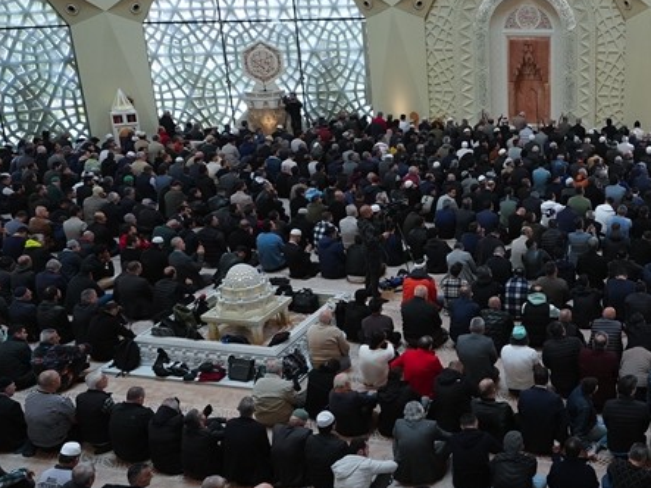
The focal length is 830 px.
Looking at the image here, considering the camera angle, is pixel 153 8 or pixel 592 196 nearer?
pixel 592 196

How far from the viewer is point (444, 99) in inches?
739

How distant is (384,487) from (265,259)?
5126mm

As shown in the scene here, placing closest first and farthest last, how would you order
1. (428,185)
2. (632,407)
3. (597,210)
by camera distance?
(632,407) → (597,210) → (428,185)

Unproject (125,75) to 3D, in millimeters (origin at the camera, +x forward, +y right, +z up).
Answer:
(18707, -3801, 3425)

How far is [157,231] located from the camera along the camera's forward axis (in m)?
10.5

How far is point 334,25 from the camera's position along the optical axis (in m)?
19.1

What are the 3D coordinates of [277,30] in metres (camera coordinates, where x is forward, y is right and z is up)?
(19.08, -0.88, 4.65)

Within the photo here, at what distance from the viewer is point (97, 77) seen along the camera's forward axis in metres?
18.6

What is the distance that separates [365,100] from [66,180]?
7806 mm

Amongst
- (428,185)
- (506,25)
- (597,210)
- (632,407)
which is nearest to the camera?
(632,407)

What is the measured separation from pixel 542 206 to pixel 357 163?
3.94 meters

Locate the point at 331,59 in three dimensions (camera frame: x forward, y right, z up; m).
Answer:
(19.26, 0.27, 4.12)

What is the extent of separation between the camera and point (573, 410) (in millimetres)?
6006

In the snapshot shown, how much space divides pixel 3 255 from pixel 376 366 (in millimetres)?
5241

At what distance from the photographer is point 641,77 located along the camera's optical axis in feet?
54.9

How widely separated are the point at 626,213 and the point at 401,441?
4.99m

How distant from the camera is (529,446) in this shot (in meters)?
5.92

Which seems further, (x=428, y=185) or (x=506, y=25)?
(x=506, y=25)

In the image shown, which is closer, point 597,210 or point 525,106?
point 597,210

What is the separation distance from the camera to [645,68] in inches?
655

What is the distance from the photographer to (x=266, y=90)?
1849cm

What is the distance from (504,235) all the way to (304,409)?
4.19 meters
